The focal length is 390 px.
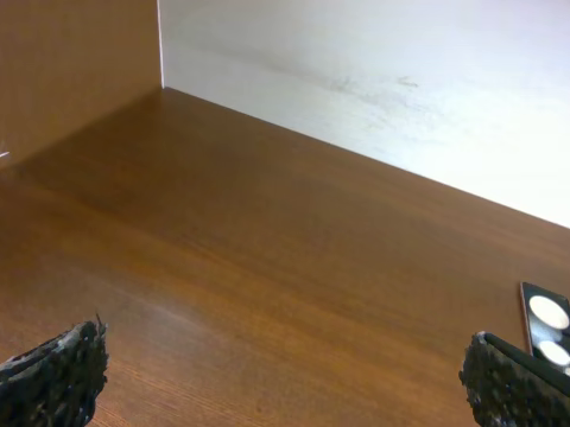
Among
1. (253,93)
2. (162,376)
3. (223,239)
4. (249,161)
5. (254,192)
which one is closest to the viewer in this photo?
(162,376)

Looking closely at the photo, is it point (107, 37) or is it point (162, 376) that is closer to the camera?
point (162, 376)

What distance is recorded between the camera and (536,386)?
7.4 centimetres

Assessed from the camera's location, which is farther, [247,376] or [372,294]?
[372,294]

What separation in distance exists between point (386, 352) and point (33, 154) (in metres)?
0.604

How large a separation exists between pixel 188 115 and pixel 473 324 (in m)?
0.647

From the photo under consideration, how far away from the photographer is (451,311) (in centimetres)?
52.7

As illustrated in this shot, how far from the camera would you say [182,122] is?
0.777 metres

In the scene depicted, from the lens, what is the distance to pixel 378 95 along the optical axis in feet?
2.414

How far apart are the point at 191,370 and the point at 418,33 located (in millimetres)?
627

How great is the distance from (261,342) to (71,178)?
39.0 cm

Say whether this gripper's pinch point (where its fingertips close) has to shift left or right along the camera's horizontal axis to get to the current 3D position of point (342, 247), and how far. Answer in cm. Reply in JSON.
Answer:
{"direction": "right", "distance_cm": 8.7}

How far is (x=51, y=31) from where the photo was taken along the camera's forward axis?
589mm

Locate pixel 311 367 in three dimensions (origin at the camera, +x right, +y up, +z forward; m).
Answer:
(0.030, -0.171, 0.426)

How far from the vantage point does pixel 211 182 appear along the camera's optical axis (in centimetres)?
64.8

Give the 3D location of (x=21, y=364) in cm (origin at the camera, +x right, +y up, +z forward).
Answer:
(-4.8, -2.8, 7.1)

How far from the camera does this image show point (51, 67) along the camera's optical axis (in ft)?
1.992

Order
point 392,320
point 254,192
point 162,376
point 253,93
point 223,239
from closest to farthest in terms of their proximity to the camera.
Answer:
point 162,376 → point 392,320 → point 223,239 → point 254,192 → point 253,93

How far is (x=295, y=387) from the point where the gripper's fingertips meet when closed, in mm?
346

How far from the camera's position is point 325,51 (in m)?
0.725

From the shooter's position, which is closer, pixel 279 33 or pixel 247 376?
pixel 247 376

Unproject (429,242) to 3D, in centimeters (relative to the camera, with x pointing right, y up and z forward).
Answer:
(23.9, -4.8, 63.1)

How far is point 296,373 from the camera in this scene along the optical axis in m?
0.418

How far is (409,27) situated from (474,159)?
27.6 centimetres

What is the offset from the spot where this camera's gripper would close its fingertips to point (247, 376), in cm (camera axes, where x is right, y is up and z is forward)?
(-4.0, -13.8, 31.0)

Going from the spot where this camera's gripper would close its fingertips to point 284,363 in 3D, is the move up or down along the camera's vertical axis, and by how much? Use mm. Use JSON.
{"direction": "down", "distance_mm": 132}

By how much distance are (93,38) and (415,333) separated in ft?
2.284
